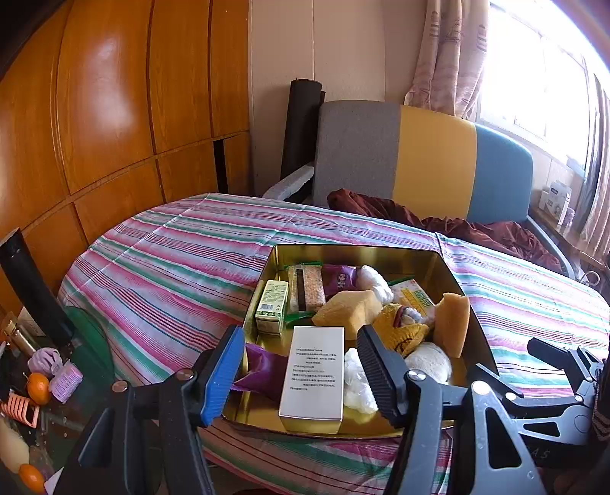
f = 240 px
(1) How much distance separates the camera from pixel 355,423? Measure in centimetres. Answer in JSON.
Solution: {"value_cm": 19.1}
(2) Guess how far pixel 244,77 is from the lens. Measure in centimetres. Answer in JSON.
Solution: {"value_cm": 102.9}
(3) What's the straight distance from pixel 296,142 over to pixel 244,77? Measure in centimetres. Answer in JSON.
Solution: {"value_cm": 58.0}
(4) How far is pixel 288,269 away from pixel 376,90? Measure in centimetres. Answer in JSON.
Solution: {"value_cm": 117.3}
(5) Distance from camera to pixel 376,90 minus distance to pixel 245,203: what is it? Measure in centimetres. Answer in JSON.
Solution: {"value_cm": 29.9}
